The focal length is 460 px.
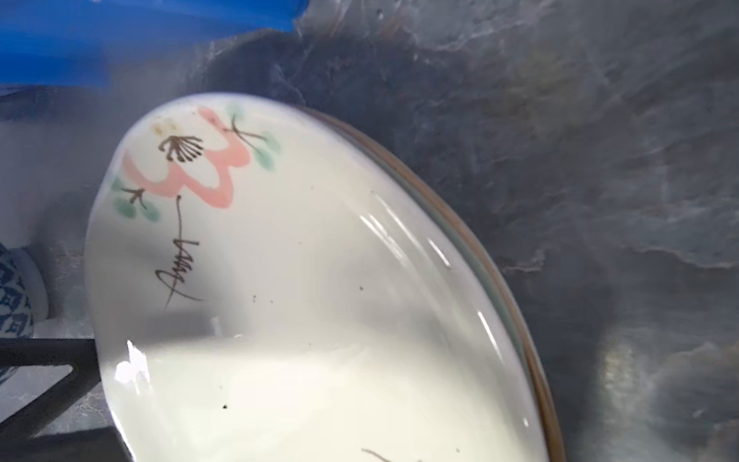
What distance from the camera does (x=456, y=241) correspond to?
9.7 centimetres

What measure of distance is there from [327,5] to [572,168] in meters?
0.08

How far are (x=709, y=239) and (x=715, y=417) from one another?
0.04 meters

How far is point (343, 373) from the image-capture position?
5.59 inches

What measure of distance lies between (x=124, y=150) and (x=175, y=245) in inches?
1.35

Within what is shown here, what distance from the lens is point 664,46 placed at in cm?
9.6

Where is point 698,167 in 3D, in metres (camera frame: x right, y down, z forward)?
(0.069, -0.012, 0.095)

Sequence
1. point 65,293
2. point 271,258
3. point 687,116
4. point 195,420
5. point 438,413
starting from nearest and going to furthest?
point 687,116, point 438,413, point 271,258, point 195,420, point 65,293

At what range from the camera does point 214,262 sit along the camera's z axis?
0.17 metres

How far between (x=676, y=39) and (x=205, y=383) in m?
0.19

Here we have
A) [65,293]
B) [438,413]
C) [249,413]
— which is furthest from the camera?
[65,293]

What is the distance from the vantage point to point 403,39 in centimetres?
13.0

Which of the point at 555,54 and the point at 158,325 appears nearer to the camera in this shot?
the point at 555,54

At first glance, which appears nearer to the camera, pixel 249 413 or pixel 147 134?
pixel 147 134

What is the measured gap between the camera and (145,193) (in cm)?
16.6

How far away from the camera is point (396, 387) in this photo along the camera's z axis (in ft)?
0.42

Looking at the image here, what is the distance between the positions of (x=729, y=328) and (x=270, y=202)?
0.390 ft

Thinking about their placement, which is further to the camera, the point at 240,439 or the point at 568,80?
the point at 240,439

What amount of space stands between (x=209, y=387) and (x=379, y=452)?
0.09 m

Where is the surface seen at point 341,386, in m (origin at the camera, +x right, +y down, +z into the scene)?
(-0.009, 0.047, 0.144)

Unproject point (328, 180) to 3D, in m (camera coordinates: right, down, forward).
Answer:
(-0.010, -0.011, 0.116)

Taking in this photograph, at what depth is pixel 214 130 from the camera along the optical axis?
13.4 centimetres

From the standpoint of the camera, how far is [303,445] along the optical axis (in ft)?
0.53
